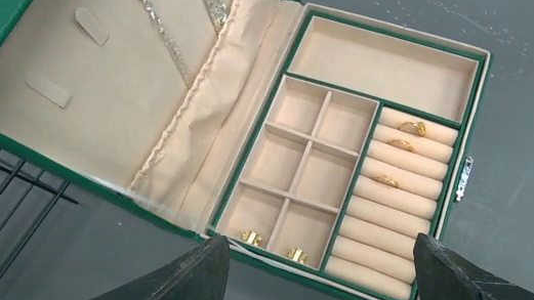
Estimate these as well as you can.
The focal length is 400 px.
Input: left or right of the gripper, the box at x=171, y=81?
Output: left
Input: What forward distance along the approach axis separates the fingertips from the box at x=171, y=81 in millimeters? Number only.
Output: 143
